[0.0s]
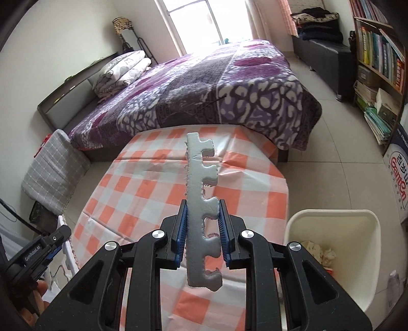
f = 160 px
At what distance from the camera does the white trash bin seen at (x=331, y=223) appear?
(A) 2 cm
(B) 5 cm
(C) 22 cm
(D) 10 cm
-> C
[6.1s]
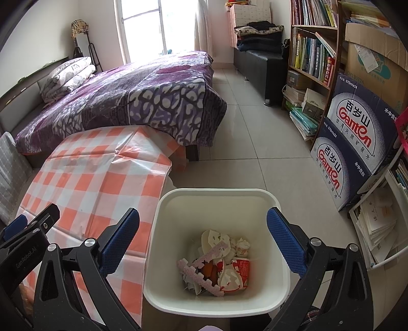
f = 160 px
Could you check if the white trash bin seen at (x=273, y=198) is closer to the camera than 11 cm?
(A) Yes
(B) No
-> B
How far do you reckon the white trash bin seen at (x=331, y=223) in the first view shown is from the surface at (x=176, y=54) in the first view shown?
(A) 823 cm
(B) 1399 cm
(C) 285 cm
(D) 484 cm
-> C
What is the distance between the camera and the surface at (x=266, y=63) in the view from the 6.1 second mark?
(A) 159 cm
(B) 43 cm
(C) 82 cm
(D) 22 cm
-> C
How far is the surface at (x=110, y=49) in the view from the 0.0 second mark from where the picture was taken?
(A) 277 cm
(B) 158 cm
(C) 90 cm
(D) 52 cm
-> B
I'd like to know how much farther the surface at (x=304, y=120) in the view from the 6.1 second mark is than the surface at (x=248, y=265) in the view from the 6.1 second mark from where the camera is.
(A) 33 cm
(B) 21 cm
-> A
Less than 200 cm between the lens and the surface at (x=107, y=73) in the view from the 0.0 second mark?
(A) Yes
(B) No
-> A
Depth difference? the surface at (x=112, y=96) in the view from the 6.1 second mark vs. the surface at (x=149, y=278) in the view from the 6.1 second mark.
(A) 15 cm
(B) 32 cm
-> B
